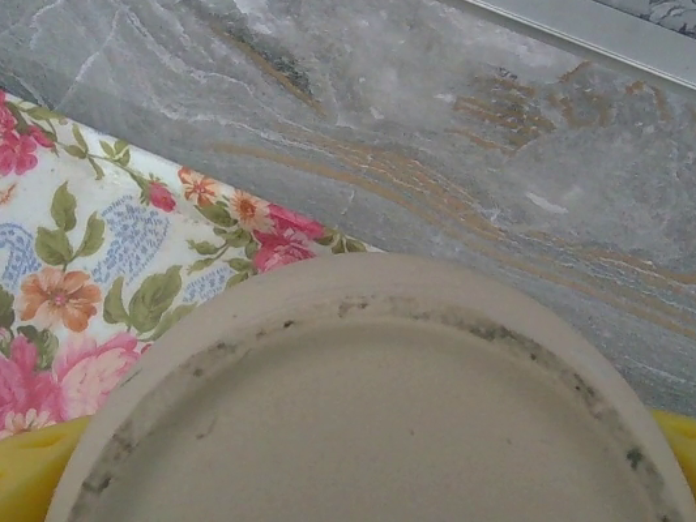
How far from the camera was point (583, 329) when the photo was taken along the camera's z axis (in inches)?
6.08

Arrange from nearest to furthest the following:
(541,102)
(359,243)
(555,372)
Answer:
(555,372)
(359,243)
(541,102)

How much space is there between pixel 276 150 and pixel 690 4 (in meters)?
0.162

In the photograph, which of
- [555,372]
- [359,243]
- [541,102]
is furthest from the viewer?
[541,102]

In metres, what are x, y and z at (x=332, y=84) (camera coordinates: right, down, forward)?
(-0.005, -0.061, 0.174)

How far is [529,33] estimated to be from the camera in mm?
175

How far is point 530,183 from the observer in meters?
0.165

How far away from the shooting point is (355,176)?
16.7 centimetres

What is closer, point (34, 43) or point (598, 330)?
point (598, 330)

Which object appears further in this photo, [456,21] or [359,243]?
[456,21]

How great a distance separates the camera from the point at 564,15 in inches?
7.48

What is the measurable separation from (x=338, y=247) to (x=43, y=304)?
0.304 ft

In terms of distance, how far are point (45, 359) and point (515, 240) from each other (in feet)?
0.485

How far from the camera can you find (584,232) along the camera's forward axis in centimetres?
16.1

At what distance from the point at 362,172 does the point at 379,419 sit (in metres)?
0.118

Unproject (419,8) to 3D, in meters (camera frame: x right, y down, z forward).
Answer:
(0.026, -0.091, 0.178)

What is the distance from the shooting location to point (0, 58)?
180 mm

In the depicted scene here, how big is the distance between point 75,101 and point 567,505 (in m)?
0.187

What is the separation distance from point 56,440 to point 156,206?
0.312 ft

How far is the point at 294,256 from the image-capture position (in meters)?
0.157

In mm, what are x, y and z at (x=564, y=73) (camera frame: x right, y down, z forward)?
(75, -65, 172)

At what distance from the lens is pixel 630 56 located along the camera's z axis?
188 mm

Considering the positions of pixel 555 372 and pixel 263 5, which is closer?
pixel 555 372
